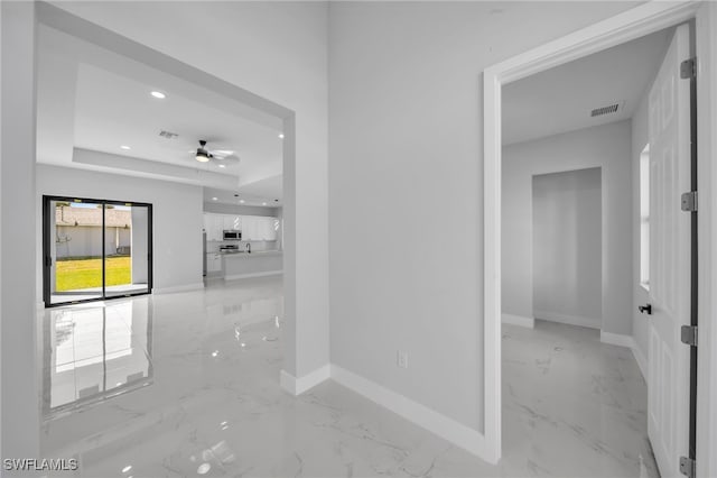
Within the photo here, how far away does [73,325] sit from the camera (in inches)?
174

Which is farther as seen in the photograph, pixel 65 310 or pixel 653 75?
pixel 65 310

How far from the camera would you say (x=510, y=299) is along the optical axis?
4.34 meters

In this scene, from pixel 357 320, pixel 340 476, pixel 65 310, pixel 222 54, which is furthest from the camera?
pixel 65 310

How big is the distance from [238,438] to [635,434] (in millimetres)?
2697

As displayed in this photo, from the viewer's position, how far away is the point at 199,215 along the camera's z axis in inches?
303

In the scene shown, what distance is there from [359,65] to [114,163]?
6.04 m

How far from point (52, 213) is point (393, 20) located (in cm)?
756

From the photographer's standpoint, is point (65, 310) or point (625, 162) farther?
point (65, 310)

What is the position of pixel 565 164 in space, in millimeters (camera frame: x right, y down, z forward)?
(2894, -1043, 3902)

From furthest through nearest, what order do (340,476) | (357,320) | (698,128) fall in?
(357,320)
(340,476)
(698,128)

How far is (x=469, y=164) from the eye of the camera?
69.1 inches

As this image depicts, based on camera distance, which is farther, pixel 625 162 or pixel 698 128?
pixel 625 162

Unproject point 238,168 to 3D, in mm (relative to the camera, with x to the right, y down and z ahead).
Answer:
(-2989, -1738, 6918)

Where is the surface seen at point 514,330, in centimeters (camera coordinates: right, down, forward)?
(227, 133, 405)

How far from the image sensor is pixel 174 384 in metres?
2.59

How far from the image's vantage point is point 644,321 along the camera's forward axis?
114 inches

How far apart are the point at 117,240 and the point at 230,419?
6.85 metres

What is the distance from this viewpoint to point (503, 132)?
390cm

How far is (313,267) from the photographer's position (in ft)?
8.35

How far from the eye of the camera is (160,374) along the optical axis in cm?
278

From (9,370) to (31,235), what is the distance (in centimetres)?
58

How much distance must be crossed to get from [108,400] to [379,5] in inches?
156
